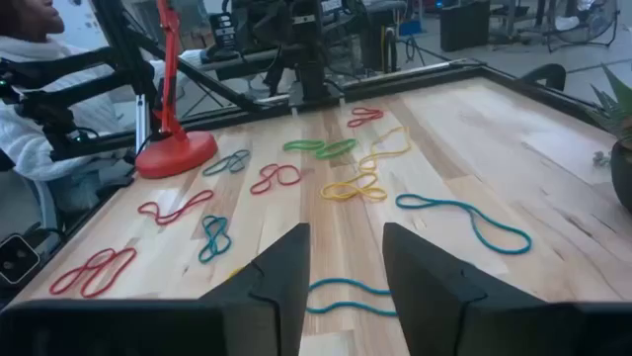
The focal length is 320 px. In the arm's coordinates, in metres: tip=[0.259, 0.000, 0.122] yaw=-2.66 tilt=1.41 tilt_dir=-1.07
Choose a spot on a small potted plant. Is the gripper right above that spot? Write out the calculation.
Small potted plant: pixel (613, 118)
Going straight down, the gripper lands: below the picture
Offset right in the picture ~ 0.245 m
Offset up in the picture ~ 0.186 m
Picture right, in the arm's axes = (cos(yaw), sin(yaw)) = (cos(-2.66), sin(-2.66)) = (-0.886, -0.463)
Picture up, in the arm's axes = (-sin(yaw), cos(yaw)) = (0.463, -0.886)
Move = offset right * picture right + offset up * picture up = 0.245 * (-0.886, -0.463) + 0.186 * (0.463, -0.886) = (-0.131, -0.278) m
Goal = tip + move = (0.259, 0.000) + (-0.131, -0.278) = (0.128, -0.278) m
Distance to move = sqrt((-0.131)**2 + (-0.278)**2) = 0.307 m
Lined up (within 0.02 m)? 0.307 >= 0.02, so no
